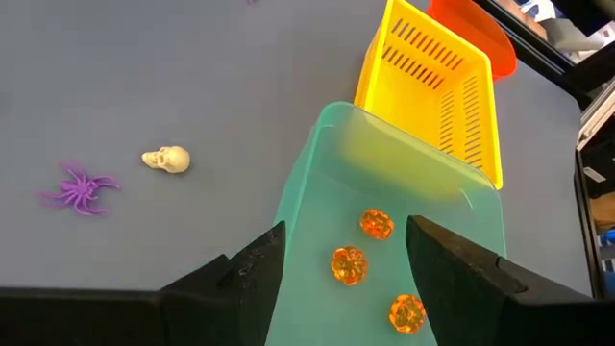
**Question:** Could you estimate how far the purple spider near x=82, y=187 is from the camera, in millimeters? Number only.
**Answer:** 158

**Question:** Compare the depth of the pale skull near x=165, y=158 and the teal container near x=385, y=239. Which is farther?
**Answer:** teal container

